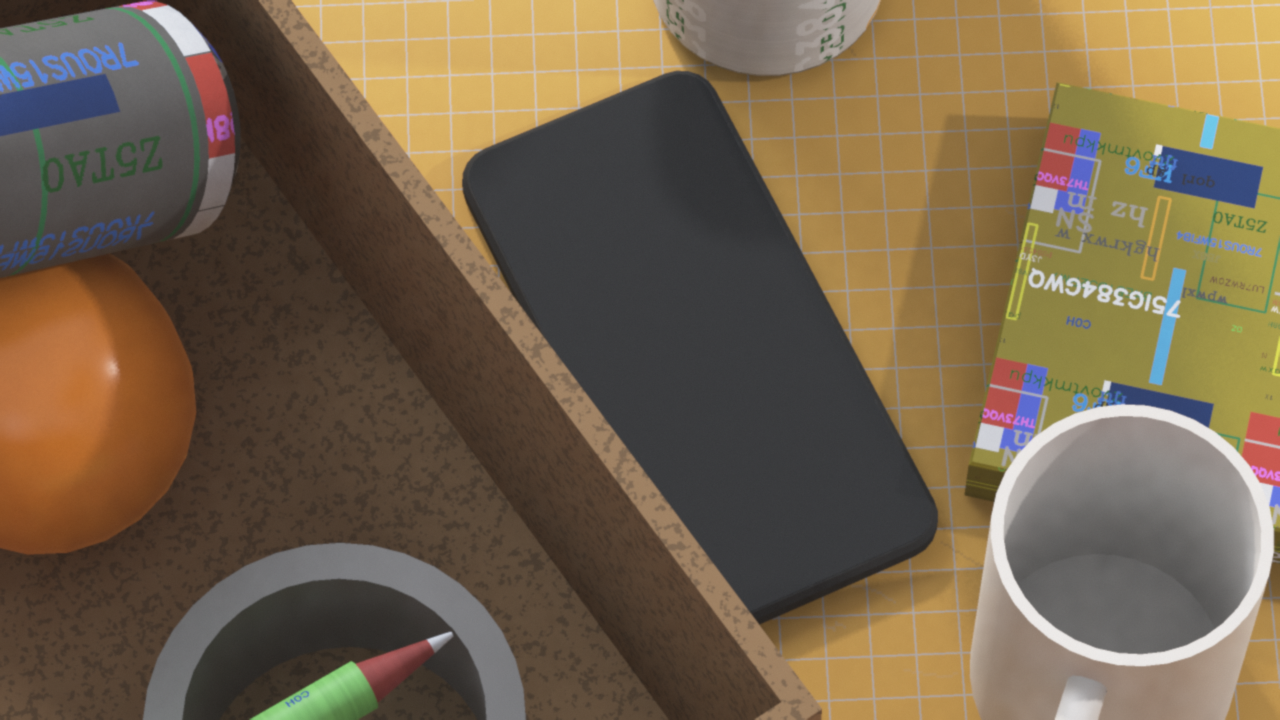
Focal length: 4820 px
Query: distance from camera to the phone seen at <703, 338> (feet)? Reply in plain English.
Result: The phone seen at <703, 338> is at a depth of 4.2 ft.
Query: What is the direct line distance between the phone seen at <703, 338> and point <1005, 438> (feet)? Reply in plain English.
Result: The actual distance between the phone seen at <703, 338> and point <1005, 438> is close to 0.3 ft.
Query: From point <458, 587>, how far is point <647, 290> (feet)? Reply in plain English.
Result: The actual distance between point <458, 587> and point <647, 290> is close to 0.4 ft.
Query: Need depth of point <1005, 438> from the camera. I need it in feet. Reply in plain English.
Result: Point <1005, 438> lies at roughly 4.1 ft from the camera.
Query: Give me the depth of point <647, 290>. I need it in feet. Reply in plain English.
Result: Point <647, 290> lies at roughly 4.3 ft from the camera.
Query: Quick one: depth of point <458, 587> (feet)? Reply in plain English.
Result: From the viewpoint of this photo, point <458, 587> is 4.0 ft away.
